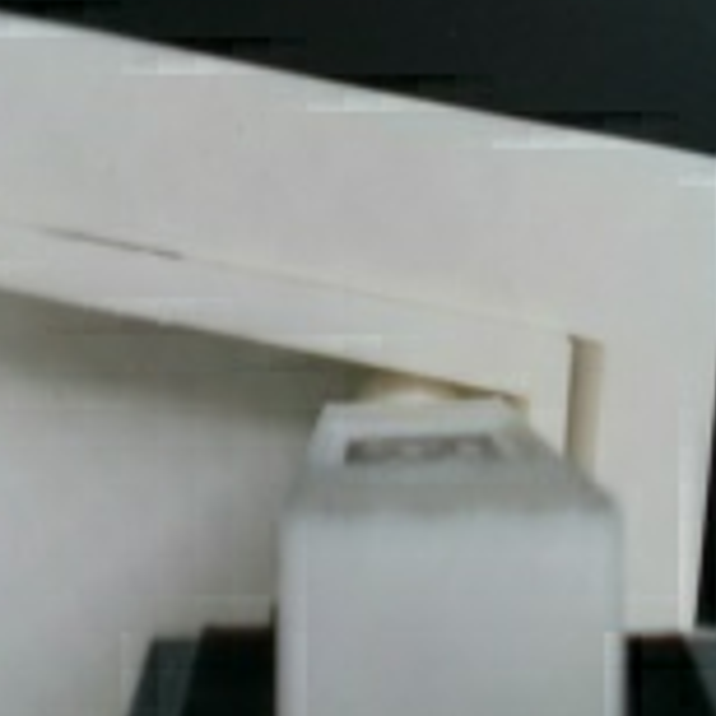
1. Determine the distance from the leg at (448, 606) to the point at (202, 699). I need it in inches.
1.1 in
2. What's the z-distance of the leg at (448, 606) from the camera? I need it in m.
0.068 m
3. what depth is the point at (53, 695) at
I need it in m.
0.165 m
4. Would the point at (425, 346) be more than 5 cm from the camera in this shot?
yes
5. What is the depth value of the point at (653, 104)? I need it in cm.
14.8 cm
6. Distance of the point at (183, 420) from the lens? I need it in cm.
15.7 cm
